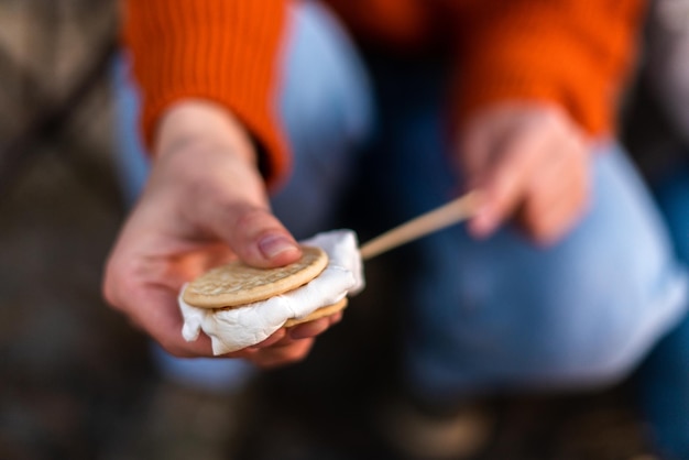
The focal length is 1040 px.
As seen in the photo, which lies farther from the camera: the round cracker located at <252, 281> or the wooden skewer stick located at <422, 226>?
the wooden skewer stick
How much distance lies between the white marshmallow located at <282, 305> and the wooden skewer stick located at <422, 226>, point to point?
0.139m
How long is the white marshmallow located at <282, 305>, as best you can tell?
0.075m
